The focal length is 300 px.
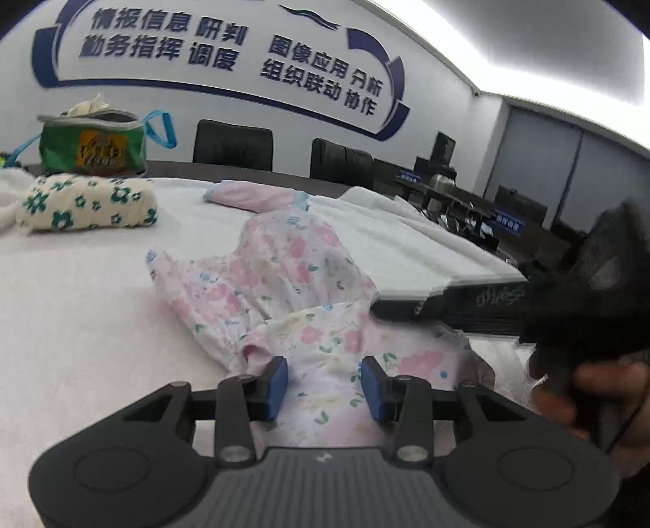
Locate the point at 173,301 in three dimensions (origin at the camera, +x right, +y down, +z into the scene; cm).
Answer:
(-9.9, 0.6, 17.8)

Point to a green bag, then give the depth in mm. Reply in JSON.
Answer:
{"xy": [92, 146], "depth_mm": 443}

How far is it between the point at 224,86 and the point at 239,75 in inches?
6.41

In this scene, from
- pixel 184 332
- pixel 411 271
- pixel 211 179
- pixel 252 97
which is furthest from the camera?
pixel 252 97

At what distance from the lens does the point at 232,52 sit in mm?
1868

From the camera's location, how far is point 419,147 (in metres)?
3.449

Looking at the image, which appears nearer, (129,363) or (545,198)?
(129,363)

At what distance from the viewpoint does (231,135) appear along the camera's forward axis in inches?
59.23

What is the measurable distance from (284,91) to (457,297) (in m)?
2.901

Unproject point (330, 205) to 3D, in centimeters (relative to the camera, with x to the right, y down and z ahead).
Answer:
(1.1, -20.5, 69.7)

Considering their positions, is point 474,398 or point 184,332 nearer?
point 474,398

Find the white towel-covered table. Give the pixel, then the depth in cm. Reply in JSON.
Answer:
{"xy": [73, 309], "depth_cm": 16.2}

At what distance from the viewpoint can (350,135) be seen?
9.635 ft

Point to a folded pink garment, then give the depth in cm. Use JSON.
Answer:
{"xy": [252, 197], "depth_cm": 48.4}

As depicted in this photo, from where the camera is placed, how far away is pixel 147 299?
205 millimetres

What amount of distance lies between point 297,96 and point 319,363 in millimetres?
2966

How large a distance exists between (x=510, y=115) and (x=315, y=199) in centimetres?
446.3

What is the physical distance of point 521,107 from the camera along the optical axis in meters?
3.052

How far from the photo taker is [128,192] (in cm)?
28.3

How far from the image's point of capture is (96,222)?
0.269 metres

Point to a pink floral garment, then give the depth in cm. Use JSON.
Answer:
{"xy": [276, 284], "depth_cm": 20.8}
